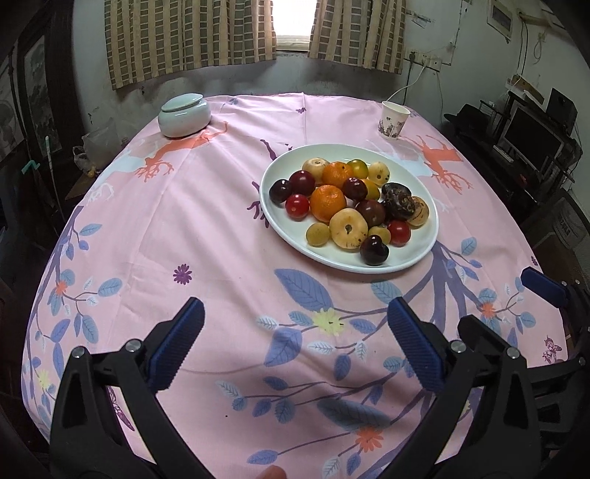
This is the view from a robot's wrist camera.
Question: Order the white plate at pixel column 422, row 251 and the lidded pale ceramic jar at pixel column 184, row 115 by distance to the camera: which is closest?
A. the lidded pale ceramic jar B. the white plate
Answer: B

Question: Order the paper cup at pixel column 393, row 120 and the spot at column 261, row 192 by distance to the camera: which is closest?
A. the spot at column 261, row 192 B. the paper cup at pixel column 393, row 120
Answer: A

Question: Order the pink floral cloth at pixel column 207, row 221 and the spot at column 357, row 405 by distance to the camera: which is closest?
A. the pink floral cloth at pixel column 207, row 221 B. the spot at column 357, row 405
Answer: B

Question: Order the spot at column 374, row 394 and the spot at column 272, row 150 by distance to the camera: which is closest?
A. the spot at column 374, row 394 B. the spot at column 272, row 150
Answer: A

